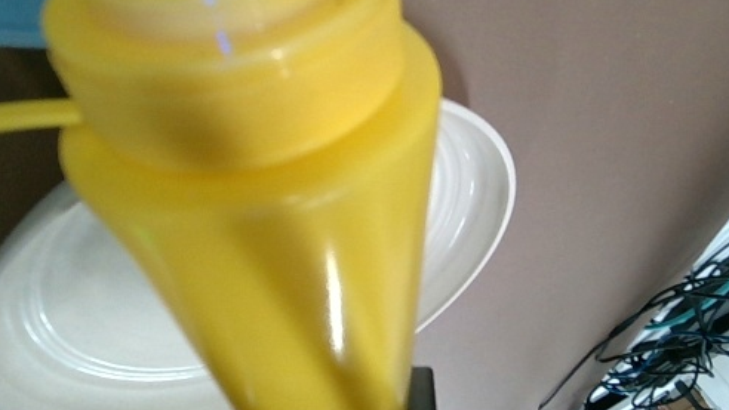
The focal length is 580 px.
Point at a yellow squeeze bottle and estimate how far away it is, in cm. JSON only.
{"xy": [248, 77], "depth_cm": 6.7}
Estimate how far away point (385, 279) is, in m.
0.10
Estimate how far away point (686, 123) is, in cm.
33.7
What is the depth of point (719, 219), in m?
0.54
